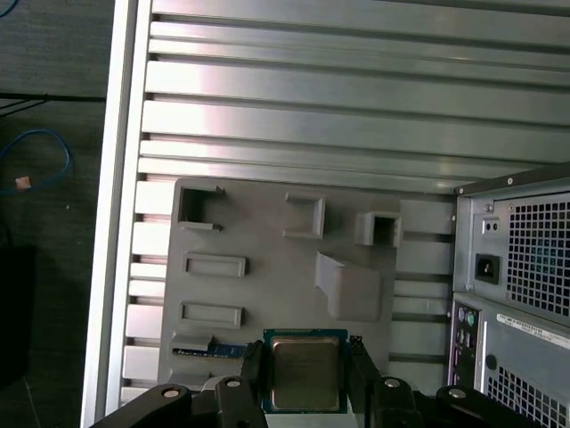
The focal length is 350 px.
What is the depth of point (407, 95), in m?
0.35
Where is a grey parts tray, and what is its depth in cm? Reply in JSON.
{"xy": [265, 254], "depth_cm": 33.8}
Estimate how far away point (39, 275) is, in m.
1.18
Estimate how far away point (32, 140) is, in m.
1.20
